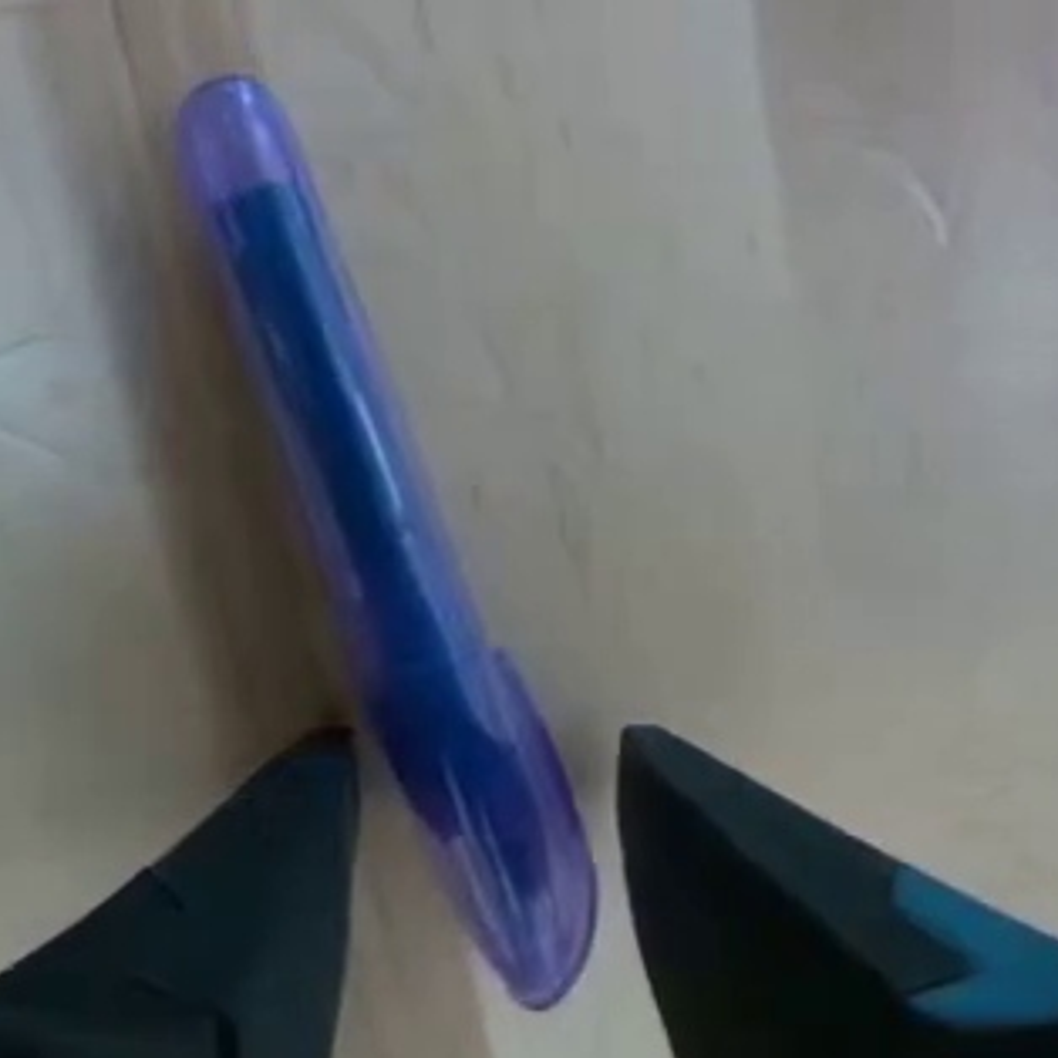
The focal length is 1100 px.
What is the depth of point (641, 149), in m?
0.106
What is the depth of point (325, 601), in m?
0.112
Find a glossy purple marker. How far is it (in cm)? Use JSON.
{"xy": [379, 554], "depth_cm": 10.2}
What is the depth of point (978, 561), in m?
0.123
